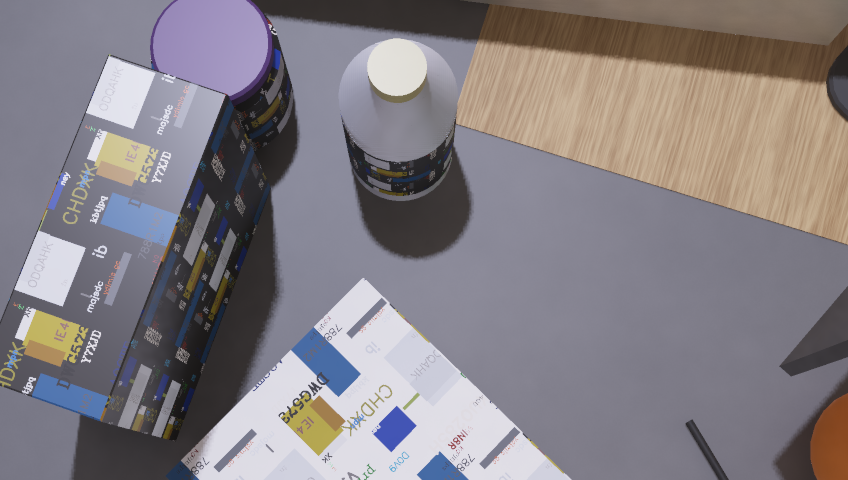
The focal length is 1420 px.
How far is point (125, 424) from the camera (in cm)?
69.8
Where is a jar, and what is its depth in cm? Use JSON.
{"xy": [228, 59], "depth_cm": 77.8}
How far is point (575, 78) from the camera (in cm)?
89.0
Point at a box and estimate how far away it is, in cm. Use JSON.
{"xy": [135, 253], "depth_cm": 66.1}
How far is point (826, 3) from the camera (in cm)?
82.7
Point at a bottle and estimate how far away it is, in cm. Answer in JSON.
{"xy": [399, 118], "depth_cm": 73.9}
